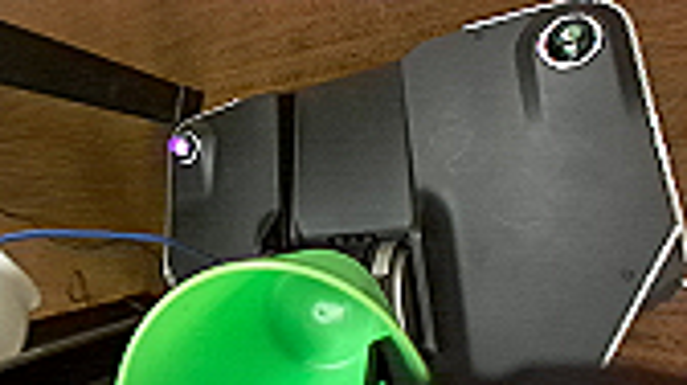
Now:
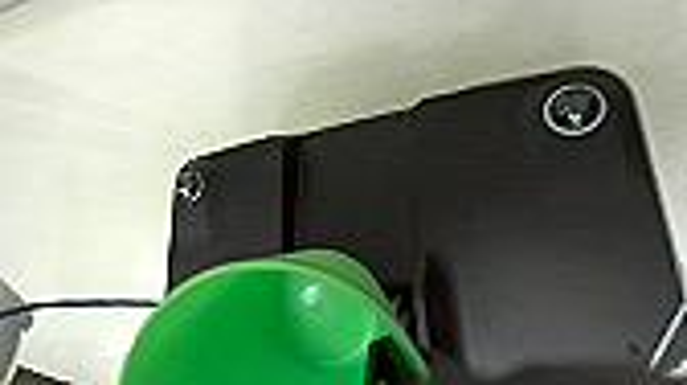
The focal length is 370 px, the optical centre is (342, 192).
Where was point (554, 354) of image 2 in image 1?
[549, 285]
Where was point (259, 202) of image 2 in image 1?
[256, 159]
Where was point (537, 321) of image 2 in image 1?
[533, 255]
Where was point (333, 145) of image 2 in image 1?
[327, 99]
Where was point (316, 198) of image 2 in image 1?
[313, 153]
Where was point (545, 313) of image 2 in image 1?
[541, 247]
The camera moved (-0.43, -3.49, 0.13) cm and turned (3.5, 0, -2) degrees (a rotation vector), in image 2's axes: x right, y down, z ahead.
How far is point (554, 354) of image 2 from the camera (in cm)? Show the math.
Match in image 1: (549, 285)
Lens distortion: small
Without the rotation = (549, 285) rotated by (-3.5, 0, 2) degrees = (549, 317)
Shift in y = 317 - 354 = -37 px
Pixels from centre = 317 - 192 = 125 px
Depth = (focal length * move down - pixels from centre * move ahead) / shift = (370 * (-3.49) - 125 * 0.13) / (-37) = (-1291.3 - 16.25) / (-37) = -1307.55 / (-37) = 35.3 cm
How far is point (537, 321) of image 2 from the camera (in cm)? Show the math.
Match in image 1: (533, 255)
Lens distortion: small
Without the rotation = (533, 255) rotated by (-3.5, 0, 2) degrees = (533, 285)
Shift in y = 285 - 321 = -36 px
Pixels from centre = 285 - 192 = 93 px
Depth = (focal length * move down - pixels from centre * move ahead) / shift = (370 * (-3.49) - 93 * 0.13) / (-36) = (-1291.3 - 12.09) / (-36) = -1303.39 / (-36) = 36.2 cm
